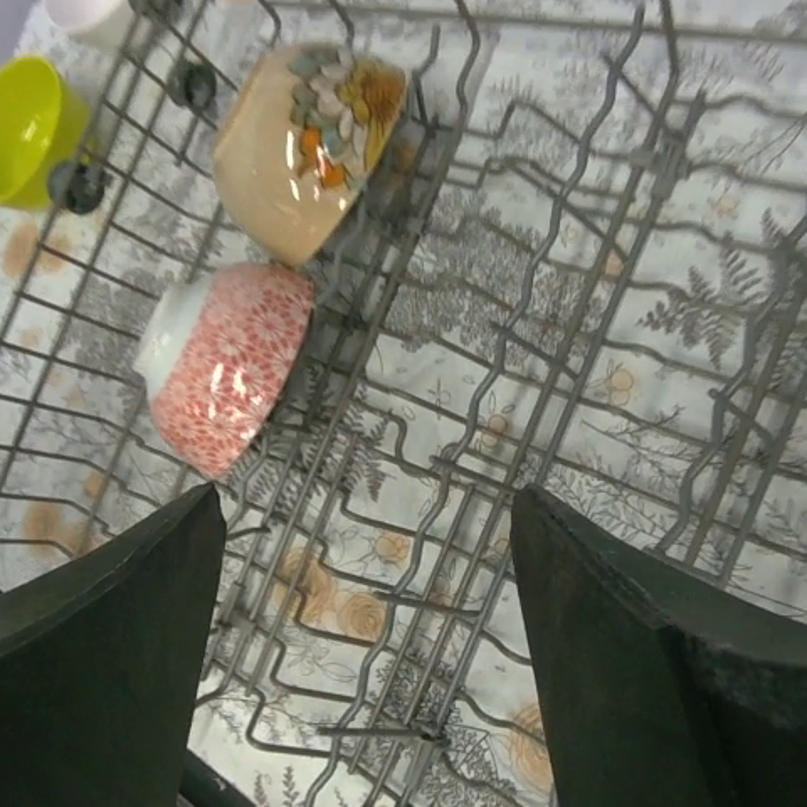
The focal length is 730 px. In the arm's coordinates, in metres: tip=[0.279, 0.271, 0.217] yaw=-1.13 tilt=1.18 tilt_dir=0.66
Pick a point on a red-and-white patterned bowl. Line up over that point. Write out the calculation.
Red-and-white patterned bowl: at (221, 345)
Where the gripper would land: (590, 549)
Offset right in the picture ≈ -0.131 m
Offset up in the picture ≈ 0.090 m
Picture right, in the arm's axes = (cos(yaw), sin(yaw)) = (cos(-1.13), sin(-1.13)) = (0.427, -0.904)
Picture up, in the arm's axes = (-sin(yaw), cos(yaw)) = (0.904, 0.427)
Move = offset right * picture right + offset up * picture up = -0.131 * (0.427, -0.904) + 0.090 * (0.904, 0.427) = (0.025, 0.157) m
New position = tip + move = (0.279, 0.271) + (0.025, 0.157) = (0.304, 0.428) m
Distance to move = sqrt(0.025^2 + 0.157^2) = 0.159 m
Already lined up (within 0.02 m)? 0.159 >= 0.02, so no
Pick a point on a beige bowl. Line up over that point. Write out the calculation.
Beige bowl: at (315, 116)
Where the gripper would land: (590, 549)
Offset right in the picture ≈ -0.081 m
Offset up in the picture ≈ 0.185 m
Picture right, in the arm's axes = (cos(yaw), sin(yaw)) = (cos(-1.13), sin(-1.13)) = (0.427, -0.904)
Picture up, in the arm's axes = (-sin(yaw), cos(yaw)) = (0.904, 0.427)
Move = offset right * picture right + offset up * picture up = -0.081 * (0.427, -0.904) + 0.185 * (0.904, 0.427) = (0.133, 0.152) m
New position = tip + move = (0.279, 0.271) + (0.133, 0.152) = (0.412, 0.423) m
Distance to move = sqrt(0.133^2 + 0.152^2) = 0.202 m
Already lined up (within 0.02 m)? 0.202 >= 0.02, so no
